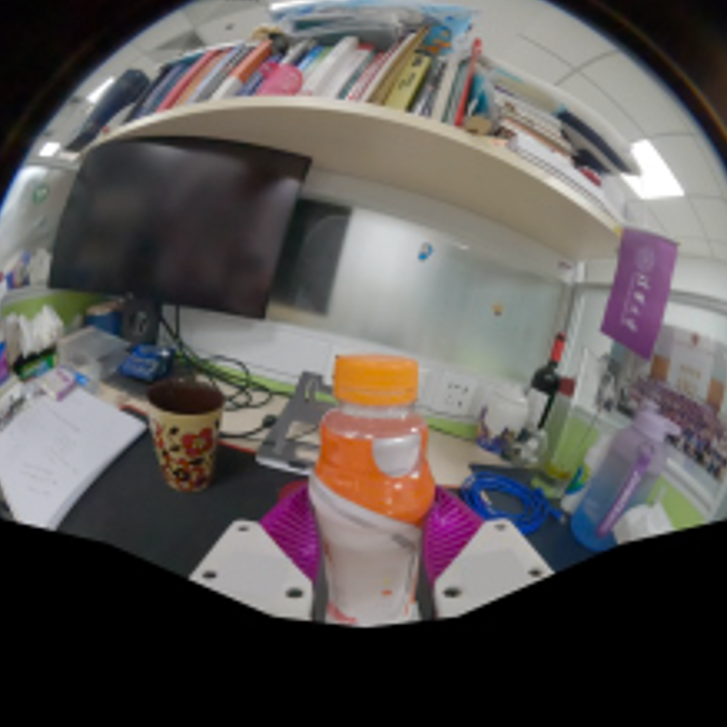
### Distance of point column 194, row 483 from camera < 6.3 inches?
No

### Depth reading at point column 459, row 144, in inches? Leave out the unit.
10.9

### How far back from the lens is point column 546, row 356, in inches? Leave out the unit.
23.9

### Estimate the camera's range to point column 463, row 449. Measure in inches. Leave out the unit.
21.4

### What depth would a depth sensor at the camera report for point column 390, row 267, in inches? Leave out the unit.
21.7

